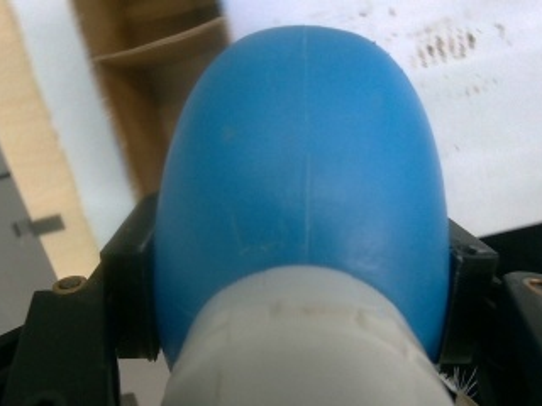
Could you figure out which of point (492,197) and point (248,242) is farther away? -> Point (492,197).
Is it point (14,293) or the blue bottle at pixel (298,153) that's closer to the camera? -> The blue bottle at pixel (298,153).
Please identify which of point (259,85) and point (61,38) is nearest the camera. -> Point (259,85).
